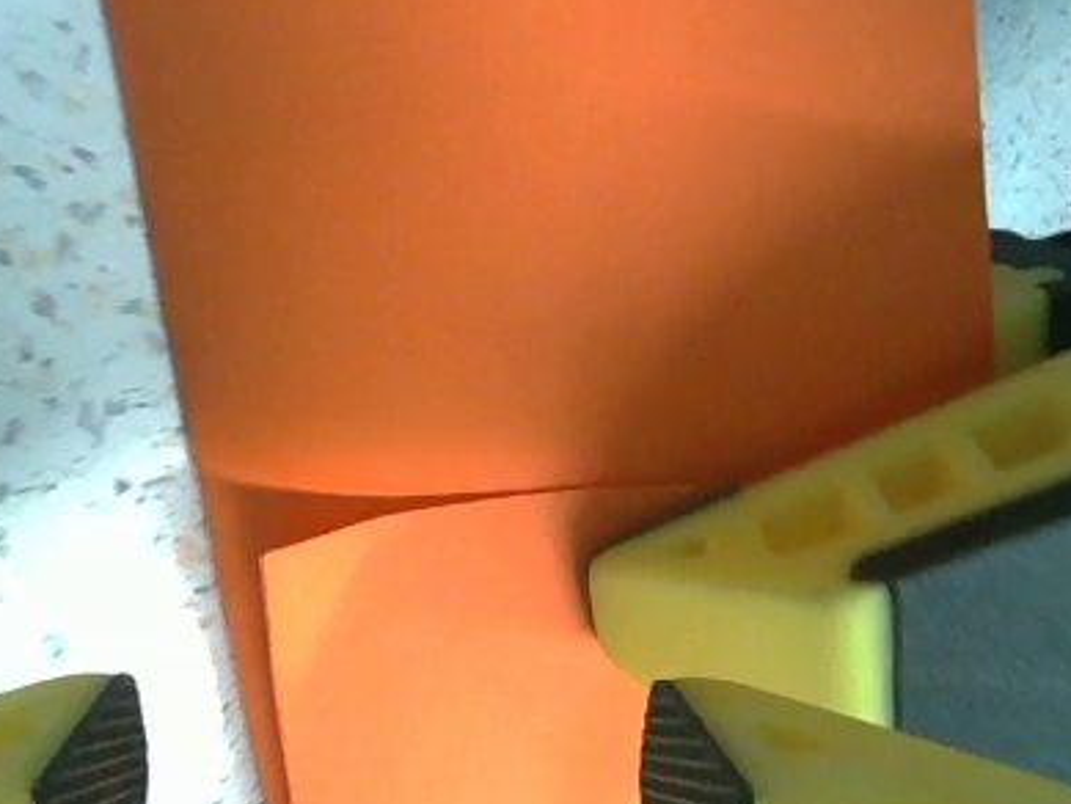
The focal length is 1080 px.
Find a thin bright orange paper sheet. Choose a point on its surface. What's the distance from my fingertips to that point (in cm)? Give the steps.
Where the fingertips would meet: pixel (391, 731), depth ~ 9.3 cm
Thin bright orange paper sheet: pixel (538, 6), depth ~ 12.2 cm
Ahead = object depth - fingertip depth = 12.2 - 9.3 = 2.9 cm
Right of the fingertips ~ 1.7 cm
Down from the fingertips ~ -7.2 cm
Straight-line distance = sqrt(ahead**2 + right**2 + down**2) = sqrt(2.9**2 + 1.7**2 + (-7.2)**2) = 7.9 cm
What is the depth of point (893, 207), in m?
0.130
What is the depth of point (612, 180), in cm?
12.7
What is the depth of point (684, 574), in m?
0.122
